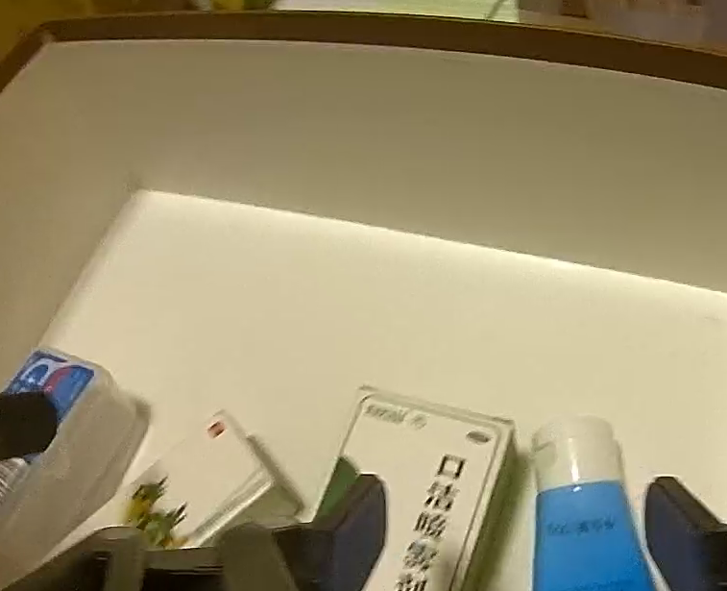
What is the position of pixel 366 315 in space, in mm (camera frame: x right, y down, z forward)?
(1, 8, 282)

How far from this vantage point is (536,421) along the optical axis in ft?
0.78

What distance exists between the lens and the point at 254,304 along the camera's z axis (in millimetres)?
299

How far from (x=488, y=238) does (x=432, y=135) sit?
0.06 metres

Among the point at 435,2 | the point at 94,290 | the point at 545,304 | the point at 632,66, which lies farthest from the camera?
the point at 435,2

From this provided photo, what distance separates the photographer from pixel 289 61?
23.8 cm

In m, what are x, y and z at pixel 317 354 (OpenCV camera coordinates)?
(-0.018, 0.022, 0.277)

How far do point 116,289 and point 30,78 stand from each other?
105mm

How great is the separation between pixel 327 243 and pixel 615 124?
141 mm

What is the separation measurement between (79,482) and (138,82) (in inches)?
6.27

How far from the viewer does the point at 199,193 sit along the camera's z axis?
0.34m

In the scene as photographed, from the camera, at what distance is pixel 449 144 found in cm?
24.1

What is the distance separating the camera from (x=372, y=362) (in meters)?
0.27

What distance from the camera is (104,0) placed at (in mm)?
868

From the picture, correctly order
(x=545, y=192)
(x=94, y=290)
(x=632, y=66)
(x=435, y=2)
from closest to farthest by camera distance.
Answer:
(x=632, y=66)
(x=545, y=192)
(x=94, y=290)
(x=435, y=2)

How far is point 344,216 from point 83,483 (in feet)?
0.50

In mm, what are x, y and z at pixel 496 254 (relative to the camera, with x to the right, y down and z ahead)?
(52, -16, 282)

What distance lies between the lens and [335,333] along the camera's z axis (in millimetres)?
280

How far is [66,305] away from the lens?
327 mm

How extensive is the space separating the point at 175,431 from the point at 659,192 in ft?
0.65

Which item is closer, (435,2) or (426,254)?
(426,254)

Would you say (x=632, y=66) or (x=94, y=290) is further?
(x=94, y=290)
